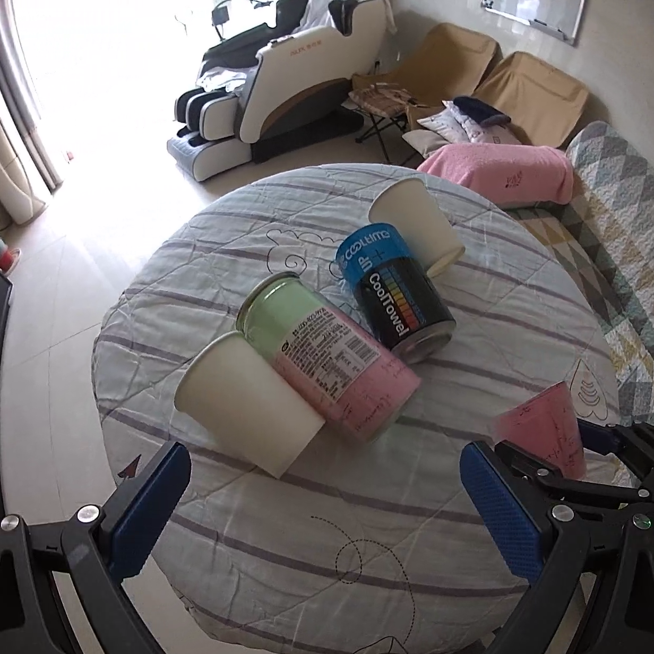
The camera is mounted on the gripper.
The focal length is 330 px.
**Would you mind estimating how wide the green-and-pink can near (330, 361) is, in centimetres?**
6.2 cm.

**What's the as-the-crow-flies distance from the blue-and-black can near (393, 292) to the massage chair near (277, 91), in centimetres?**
156.5 cm.

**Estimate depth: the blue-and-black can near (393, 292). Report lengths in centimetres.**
24.5 cm.

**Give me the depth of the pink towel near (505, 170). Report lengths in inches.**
29.4 in.

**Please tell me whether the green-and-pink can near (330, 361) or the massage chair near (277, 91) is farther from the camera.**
The massage chair.

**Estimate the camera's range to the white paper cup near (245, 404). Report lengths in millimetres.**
199 mm.

